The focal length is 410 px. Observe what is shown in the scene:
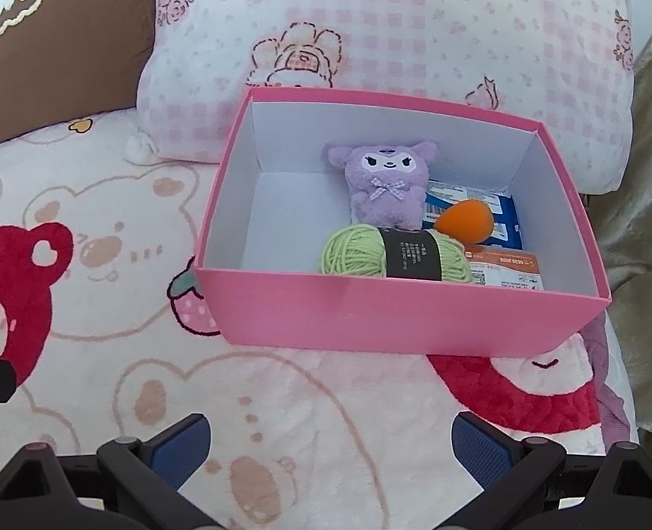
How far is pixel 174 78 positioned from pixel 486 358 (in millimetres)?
416

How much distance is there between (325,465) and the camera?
0.889ft

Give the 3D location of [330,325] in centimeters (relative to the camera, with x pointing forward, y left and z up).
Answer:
(28.9, -0.3, -4.3)

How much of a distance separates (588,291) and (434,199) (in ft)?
0.57

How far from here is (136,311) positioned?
1.117 feet

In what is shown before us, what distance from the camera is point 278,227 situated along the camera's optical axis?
39.5 cm

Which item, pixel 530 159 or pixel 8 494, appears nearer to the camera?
pixel 8 494

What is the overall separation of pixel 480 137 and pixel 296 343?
10.52 inches

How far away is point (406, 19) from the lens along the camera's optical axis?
38.3cm

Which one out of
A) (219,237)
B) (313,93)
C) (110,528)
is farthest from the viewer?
(313,93)

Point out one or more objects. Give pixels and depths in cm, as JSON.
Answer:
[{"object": "pink box", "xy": [389, 313], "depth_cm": 27.0}]

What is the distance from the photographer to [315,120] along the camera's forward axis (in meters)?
0.38

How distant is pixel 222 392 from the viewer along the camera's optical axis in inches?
11.84

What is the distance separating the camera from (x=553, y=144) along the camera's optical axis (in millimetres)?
333

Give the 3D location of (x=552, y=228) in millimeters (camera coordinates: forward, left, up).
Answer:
(333, -203, 39)

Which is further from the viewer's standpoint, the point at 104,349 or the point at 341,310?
the point at 104,349

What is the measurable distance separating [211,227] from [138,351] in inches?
5.34

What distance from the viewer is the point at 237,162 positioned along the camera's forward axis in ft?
1.09
